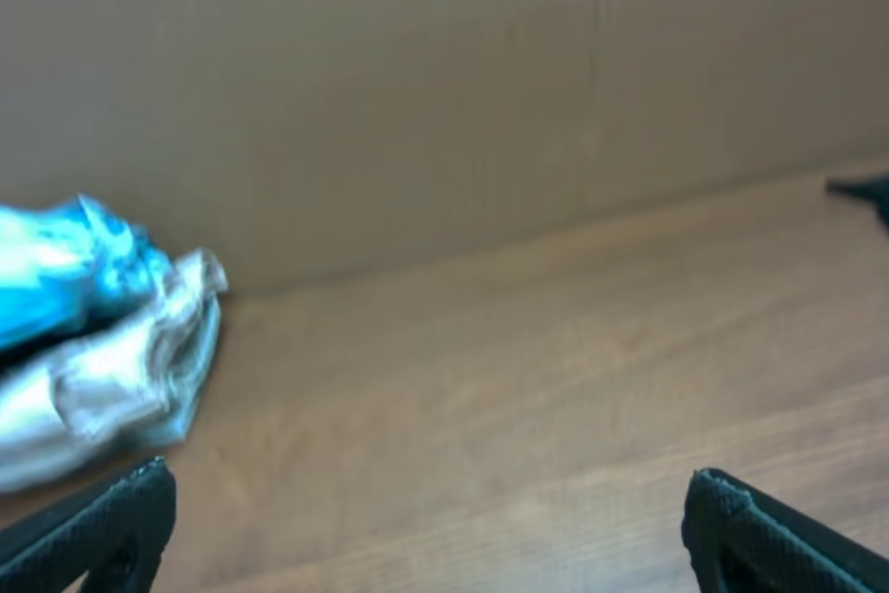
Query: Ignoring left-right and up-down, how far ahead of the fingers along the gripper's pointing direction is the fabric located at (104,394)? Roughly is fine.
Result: roughly 233 mm
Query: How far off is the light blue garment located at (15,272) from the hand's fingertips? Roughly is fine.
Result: roughly 382 mm
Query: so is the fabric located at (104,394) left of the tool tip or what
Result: yes
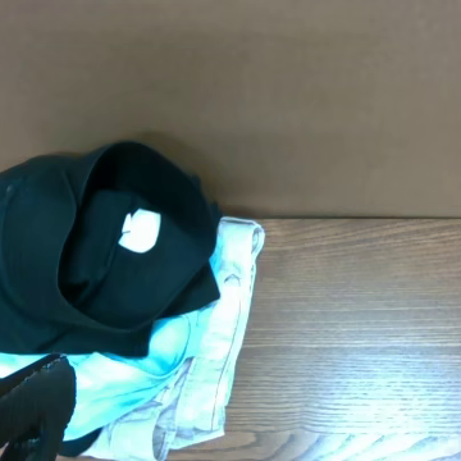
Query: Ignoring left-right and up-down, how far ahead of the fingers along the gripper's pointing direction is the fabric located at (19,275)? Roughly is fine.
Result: roughly 159 mm
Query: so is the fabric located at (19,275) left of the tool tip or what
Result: yes
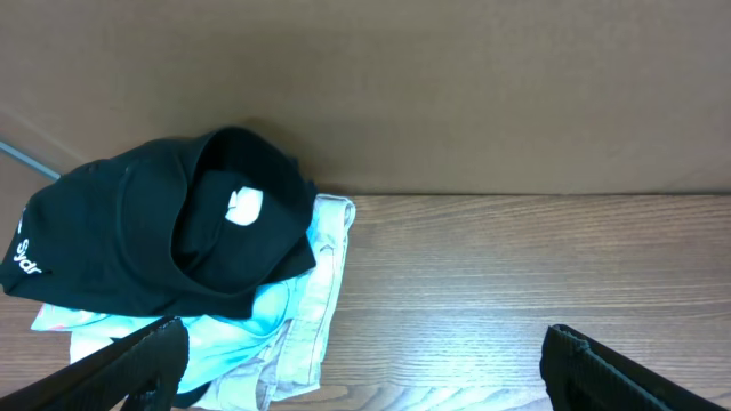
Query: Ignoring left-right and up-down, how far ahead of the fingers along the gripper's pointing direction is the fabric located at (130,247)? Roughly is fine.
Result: roughly 159 mm
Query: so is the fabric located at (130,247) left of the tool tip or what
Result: yes
